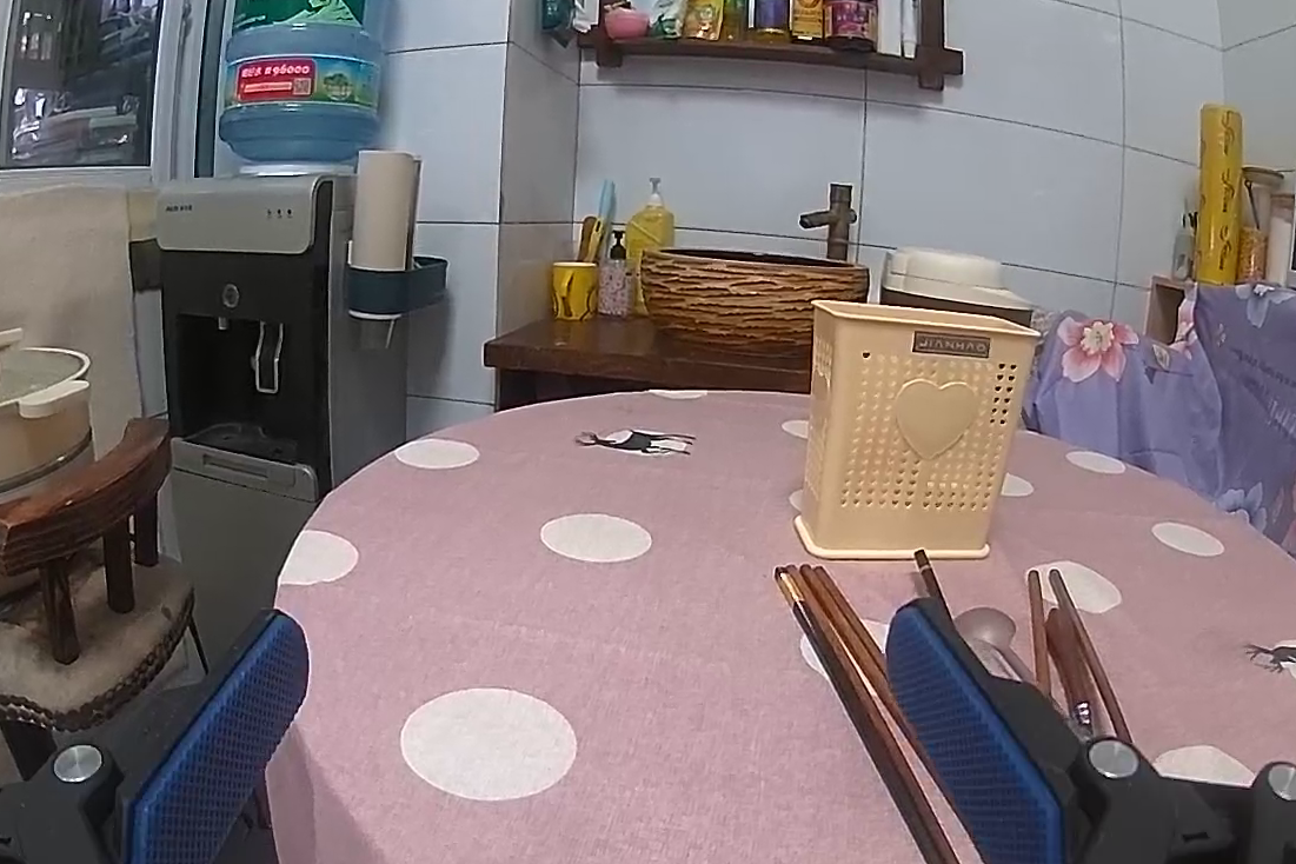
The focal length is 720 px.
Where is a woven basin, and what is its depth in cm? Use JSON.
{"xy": [709, 296], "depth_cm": 106.0}
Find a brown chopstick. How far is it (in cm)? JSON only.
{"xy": [832, 656], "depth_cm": 32.8}
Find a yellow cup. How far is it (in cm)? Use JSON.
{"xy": [571, 279], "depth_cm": 134.9}
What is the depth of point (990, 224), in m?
1.303
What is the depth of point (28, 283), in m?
0.754
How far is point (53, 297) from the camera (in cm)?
80.2
